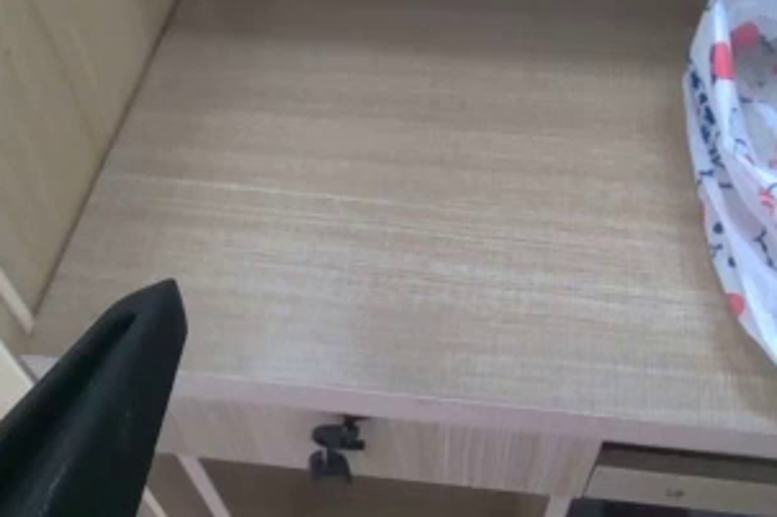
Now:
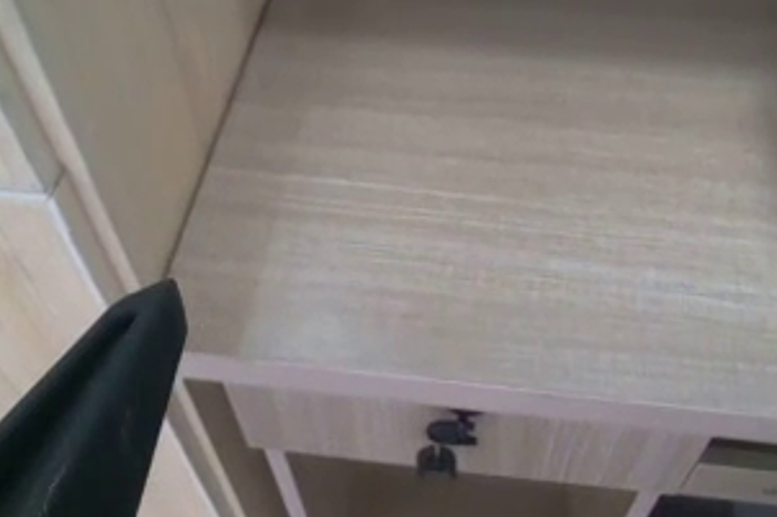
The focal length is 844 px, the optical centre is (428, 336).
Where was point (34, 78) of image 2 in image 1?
out of view
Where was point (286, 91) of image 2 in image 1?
[186, 95]
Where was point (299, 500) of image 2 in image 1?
[222, 505]
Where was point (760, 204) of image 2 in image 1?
[655, 204]
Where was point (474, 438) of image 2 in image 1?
[361, 442]
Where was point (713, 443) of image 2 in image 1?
[605, 447]
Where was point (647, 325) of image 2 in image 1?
[530, 327]
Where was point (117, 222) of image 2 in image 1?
out of view
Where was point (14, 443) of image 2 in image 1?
on the gripper
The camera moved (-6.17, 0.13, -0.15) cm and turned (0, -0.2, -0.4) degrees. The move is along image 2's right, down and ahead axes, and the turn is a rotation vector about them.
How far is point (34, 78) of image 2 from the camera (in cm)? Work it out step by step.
Same point in image 1: out of view, so can't triangulate
Estimated depth ≈ 31.6 cm
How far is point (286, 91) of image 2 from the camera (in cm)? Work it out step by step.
Same point in image 1: (186, 95)
Lens distortion: small
With the camera's turn undone = (186, 95) rotated by (0, 0.2, 0.4) degrees = (191, 94)
Parallax in x = 191 − 286 = -95 px
Pixels from centre = 191 − 428 = -237 px
Depth = (focal length × move right − pixels from centre × move ahead) ÷ parallax = (844 × (-6.17) − (-237) × (-0.15)) ÷ (-95) = (-5207.48 − 35.55) ÷ (-95) = -5243.03 ÷ (-95) = 55.2 cm
